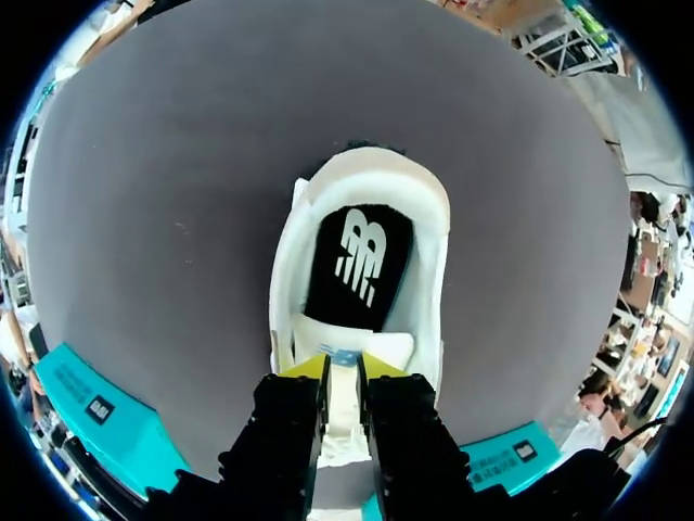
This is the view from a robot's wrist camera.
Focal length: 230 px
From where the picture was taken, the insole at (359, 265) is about 14.4cm away.
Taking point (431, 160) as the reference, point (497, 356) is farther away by 5.5cm.
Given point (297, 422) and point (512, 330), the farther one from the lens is point (512, 330).
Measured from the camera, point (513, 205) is 18.8cm away.
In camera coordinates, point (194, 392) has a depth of 21.0cm.
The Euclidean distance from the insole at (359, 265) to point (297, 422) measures 10.0cm.
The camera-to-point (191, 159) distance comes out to 15.6cm.
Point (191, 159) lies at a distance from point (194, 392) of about 26.5cm.
